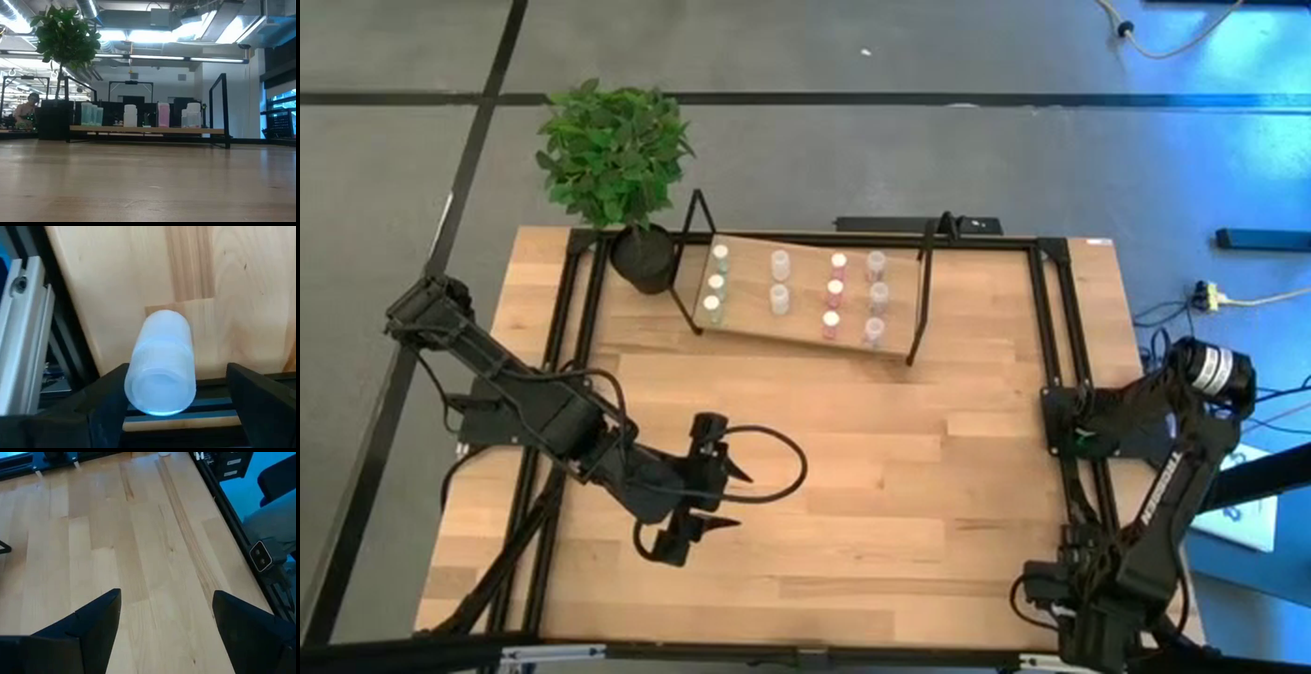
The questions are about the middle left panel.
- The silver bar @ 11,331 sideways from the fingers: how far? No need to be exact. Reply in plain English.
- The off-center distance of the silver bar @ 11,331 from the gripper centerline is 4 inches to the left.
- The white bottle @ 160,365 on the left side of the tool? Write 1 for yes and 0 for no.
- 1
